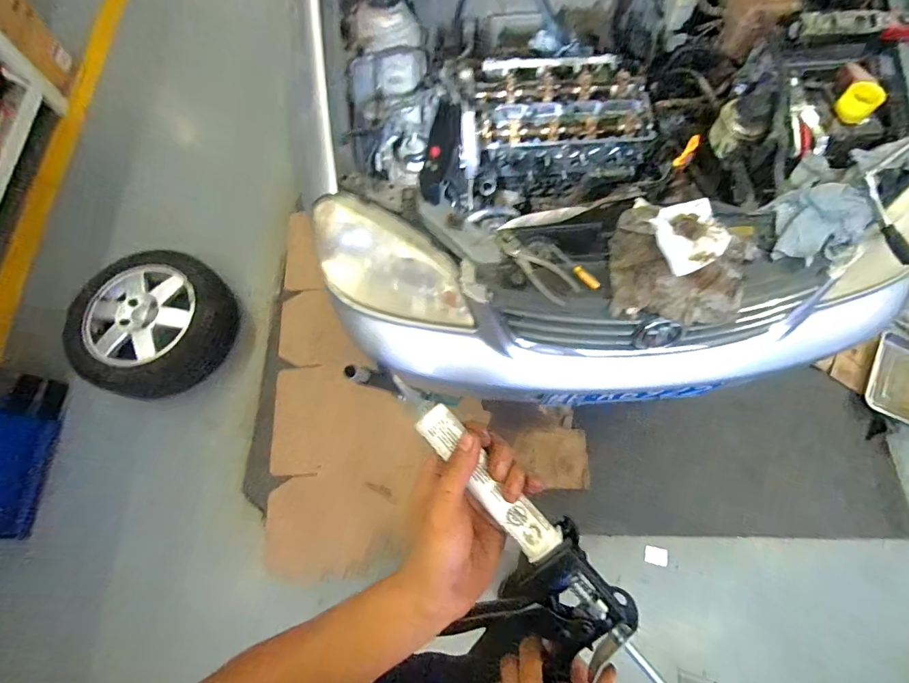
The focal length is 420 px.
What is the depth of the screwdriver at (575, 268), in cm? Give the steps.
Edges: (550, 246), (600, 288)
Real size across the line of sight ~ 13.4 cm
Size in pixels = sqrt((600 - 550)**2 + (288 - 246)**2) = 65 px
Distance = focal length * real size / size in pixels = 420 * 13.4 / 65 = 86.6 cm
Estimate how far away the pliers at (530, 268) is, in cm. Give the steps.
Edges: (498, 234), (565, 303)
Real size across the line of sight ~ 19.8 cm
Size in pixels = sqrt((565 - 498)**2 + (303 - 234)**2) = 96 px
Distance = focal length * real size / size in pixels = 420 * 19.8 / 96 = 86.6 cm
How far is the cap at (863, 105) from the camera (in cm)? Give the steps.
Edges: (877, 82), (839, 121)
Real size across the line of sight ~ 12.3 cm
Size in pixels = sqrt((877 - 839)**2 + (121 - 82)**2) = 54 px
Distance = focal length * real size / size in pixels = 420 * 12.3 / 54 = 95.7 cm
